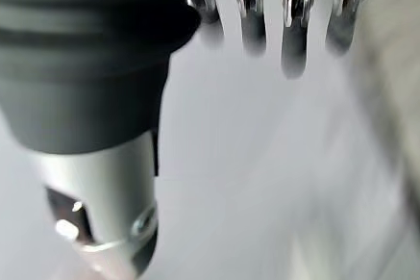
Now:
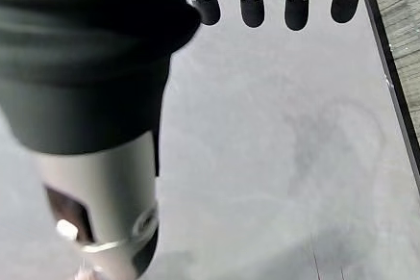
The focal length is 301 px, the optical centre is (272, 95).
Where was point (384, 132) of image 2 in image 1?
[333, 108]
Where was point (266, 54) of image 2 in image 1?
[206, 71]
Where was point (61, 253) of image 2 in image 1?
[64, 266]
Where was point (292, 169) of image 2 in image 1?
[247, 161]
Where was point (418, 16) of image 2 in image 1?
out of view
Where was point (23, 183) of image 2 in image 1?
[23, 223]
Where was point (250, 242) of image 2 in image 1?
[219, 227]
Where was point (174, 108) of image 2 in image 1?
hidden
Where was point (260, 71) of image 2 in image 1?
[203, 87]
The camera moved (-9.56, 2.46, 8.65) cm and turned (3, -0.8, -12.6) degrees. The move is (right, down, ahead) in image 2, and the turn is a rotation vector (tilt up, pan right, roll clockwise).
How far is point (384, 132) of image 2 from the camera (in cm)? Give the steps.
In image 1: (333, 108)
Lens distortion: small
Corrected for the turn = (333, 108) rotated by (-3, 0.8, 12.6) degrees = (332, 137)
Disparity in x = 332 - 384 = -52 px
Pixels from centre = 332 - 272 = 60 px
Depth = (focal length * move right - pixels from centre * move ahead) / disparity = (301 * (-9.56) - 60 * 8.65) / (-52) = (-2877.56 - 519) / (-52) = -3396.56 / (-52) = 65.3 cm
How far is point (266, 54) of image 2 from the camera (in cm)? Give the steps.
In image 1: (206, 71)
Lens distortion: small
Corrected for the turn = (206, 71) rotated by (-3, 0.8, 12.6) degrees = (216, 73)
Disparity in x = 216 - 266 = -50 px
Pixels from centre = 216 - 272 = -56 px
Depth = (focal length * move right - pixels from centre * move ahead) / disparity = (301 * (-9.56) - (-56) * 8.65) / (-50) = (-2877.56 - (-484.4)) / (-50) = -2393.16 / (-50) = 47.9 cm
